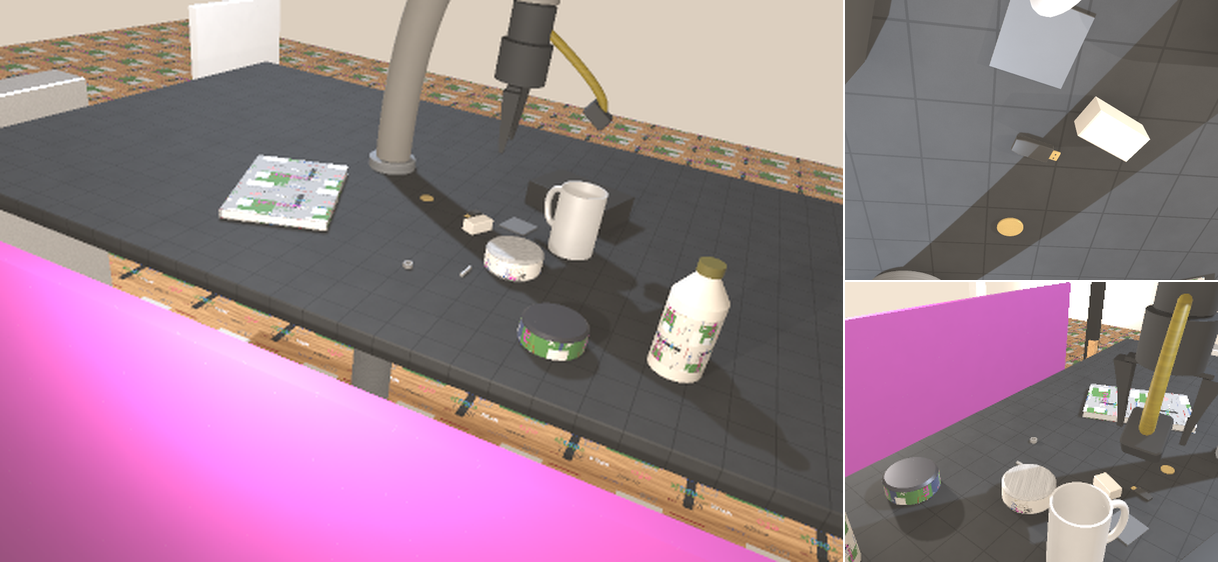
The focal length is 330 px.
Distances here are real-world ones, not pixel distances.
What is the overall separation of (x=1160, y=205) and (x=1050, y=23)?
18.9 cm

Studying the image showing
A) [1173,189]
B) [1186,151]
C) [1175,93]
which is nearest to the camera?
[1175,93]

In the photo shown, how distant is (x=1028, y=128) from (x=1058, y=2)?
0.453 ft

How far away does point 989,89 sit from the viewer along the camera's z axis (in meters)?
0.218

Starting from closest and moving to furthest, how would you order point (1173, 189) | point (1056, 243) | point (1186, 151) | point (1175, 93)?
point (1175, 93)
point (1186, 151)
point (1173, 189)
point (1056, 243)

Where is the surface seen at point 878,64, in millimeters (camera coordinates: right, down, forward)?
(-94, -46, 205)

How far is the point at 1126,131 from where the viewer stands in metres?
0.219

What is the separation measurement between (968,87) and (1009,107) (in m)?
0.030

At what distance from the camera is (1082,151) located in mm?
252

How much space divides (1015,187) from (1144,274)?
0.191 metres

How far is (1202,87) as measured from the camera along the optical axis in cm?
22.3

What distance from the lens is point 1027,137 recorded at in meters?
0.243

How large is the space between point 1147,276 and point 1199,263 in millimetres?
55

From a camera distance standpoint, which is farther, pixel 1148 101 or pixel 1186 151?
pixel 1186 151

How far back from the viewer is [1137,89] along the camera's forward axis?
222 mm

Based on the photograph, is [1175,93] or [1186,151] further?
[1186,151]

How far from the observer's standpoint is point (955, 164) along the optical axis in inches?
10.07

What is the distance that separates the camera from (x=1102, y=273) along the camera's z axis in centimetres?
35.4

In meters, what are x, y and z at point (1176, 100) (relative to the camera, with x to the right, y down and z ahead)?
(0.099, -0.027, 0.228)

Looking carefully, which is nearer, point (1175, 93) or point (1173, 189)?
point (1175, 93)

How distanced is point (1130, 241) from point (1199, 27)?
0.677 ft

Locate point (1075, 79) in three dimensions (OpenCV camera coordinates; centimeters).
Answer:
(2.9, -3.9, 21.6)

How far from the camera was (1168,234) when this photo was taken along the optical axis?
12.51 inches
